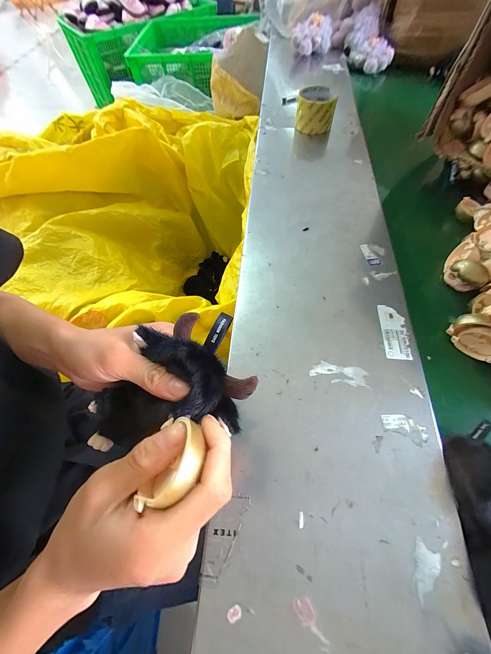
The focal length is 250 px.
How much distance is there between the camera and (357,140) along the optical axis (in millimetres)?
525

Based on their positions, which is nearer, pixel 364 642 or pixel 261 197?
pixel 364 642

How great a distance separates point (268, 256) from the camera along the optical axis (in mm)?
395

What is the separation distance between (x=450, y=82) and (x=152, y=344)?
0.622m

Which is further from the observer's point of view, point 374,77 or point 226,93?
point 226,93

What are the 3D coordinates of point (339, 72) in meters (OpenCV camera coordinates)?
(0.282, -0.762, 0.733)

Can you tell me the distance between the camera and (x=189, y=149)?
2.469 ft

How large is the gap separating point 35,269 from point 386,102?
43.08 inches

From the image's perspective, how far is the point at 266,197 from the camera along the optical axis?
18.69 inches

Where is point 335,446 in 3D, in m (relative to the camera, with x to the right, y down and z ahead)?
(0.098, 0.130, 0.266)

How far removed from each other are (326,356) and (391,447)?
117 millimetres

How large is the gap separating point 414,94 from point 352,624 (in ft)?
3.753

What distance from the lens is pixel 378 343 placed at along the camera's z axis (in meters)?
0.321

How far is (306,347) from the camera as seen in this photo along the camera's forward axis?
0.320m

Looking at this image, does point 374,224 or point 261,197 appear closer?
point 374,224

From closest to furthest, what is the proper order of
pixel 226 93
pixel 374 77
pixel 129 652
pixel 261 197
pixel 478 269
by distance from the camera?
pixel 478 269
pixel 261 197
pixel 129 652
pixel 374 77
pixel 226 93

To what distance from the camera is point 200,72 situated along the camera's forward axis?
3.971 ft

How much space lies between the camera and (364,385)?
295mm

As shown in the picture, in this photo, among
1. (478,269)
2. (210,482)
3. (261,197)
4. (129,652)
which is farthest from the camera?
(129,652)

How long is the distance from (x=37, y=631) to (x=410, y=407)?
363mm

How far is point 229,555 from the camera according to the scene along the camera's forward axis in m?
0.228

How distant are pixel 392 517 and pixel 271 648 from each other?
14.8cm

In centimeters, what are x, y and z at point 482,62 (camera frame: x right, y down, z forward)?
(38.6, -43.1, 40.0)
